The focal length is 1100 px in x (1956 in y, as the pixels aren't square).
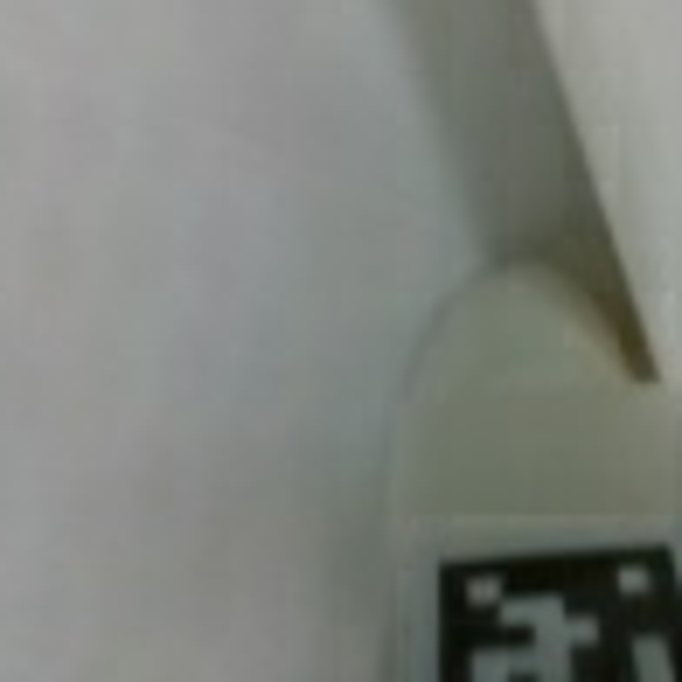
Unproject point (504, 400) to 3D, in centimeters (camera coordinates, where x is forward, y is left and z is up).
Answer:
(12.1, -1.8, -0.4)

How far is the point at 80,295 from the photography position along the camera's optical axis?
0.144 m

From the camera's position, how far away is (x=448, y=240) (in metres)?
0.139

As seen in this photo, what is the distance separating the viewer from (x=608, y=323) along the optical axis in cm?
12.8

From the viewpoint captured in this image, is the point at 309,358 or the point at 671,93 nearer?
the point at 671,93

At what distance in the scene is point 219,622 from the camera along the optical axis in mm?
149

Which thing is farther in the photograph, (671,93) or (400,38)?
(400,38)

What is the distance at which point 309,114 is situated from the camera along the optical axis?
5.42 inches

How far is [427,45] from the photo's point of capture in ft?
0.443

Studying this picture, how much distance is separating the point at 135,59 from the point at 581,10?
5.7 centimetres

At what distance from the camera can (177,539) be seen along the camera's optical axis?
0.148m

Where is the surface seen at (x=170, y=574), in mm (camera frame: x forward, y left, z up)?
(149, 22, -17)

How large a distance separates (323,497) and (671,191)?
55 mm

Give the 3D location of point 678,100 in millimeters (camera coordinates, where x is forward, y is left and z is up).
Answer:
(108, -34, 14)

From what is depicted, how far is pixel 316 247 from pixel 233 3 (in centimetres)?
1.9

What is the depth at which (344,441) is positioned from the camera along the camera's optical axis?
0.144 metres

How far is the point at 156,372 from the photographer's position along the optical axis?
14.5 centimetres

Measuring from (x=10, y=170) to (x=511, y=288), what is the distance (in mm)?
61

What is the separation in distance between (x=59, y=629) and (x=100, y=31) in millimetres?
45

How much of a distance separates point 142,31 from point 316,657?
0.050 meters
